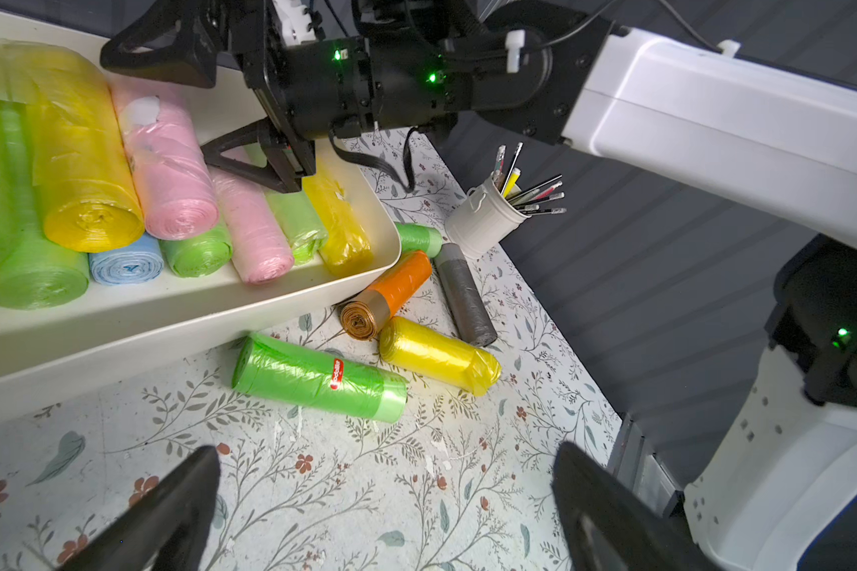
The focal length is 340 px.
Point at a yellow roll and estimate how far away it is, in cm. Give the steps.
Position in the image: (91, 212)
Edges: (54, 47), (99, 252)
Apparent size = √((99 − 54)² + (252 − 47)²) = 210 px
Real size ≈ 13.5 cm
Distance from the camera = focal length × real size ÷ apparent size = 340 × 13.5 ÷ 210 = 21.9 cm
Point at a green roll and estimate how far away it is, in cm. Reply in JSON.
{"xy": [282, 371], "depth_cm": 25.7}
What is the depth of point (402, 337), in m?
0.348
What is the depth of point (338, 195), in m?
0.391
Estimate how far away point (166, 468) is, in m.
0.220
